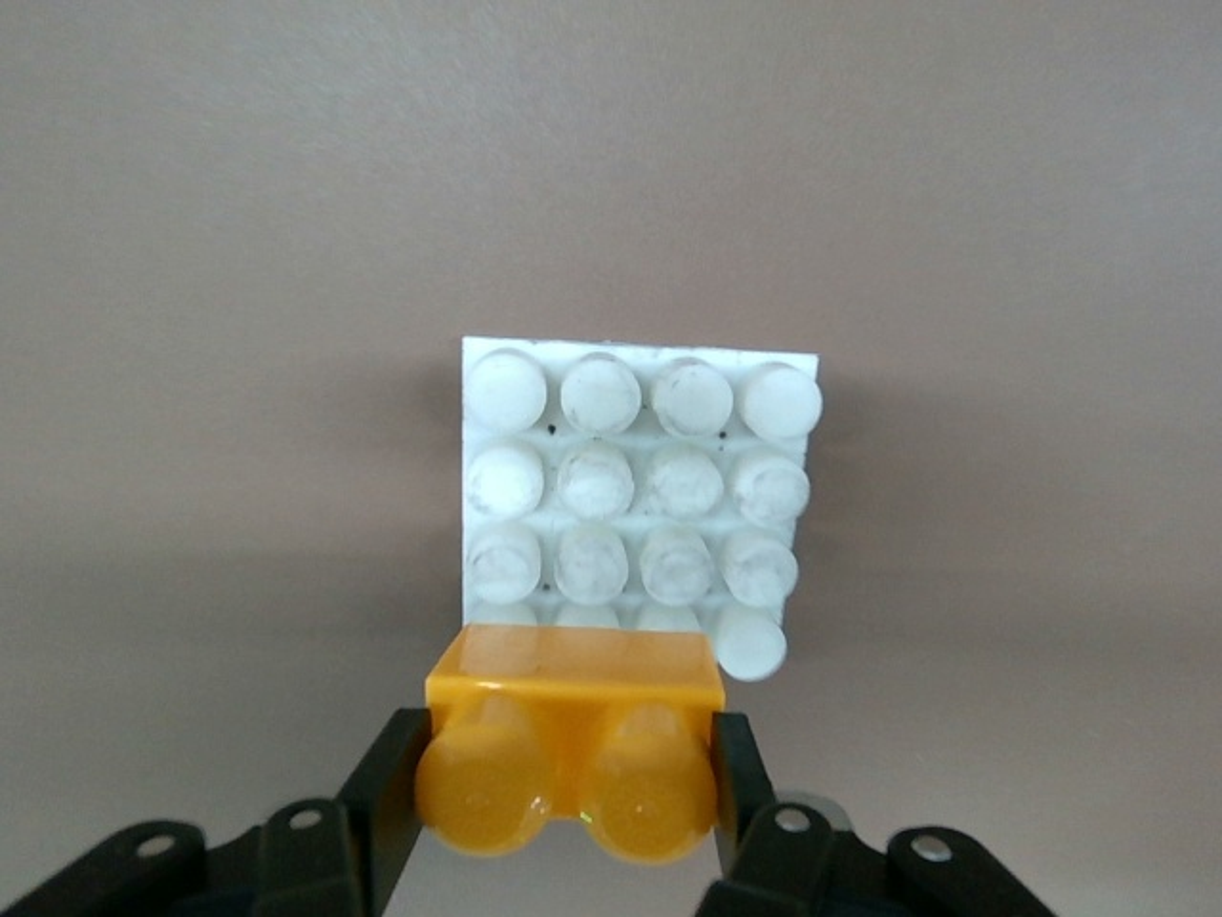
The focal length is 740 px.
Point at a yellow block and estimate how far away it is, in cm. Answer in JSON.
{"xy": [583, 725], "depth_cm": 15.2}
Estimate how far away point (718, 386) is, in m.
0.249
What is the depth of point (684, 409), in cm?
24.9
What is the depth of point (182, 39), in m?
0.221
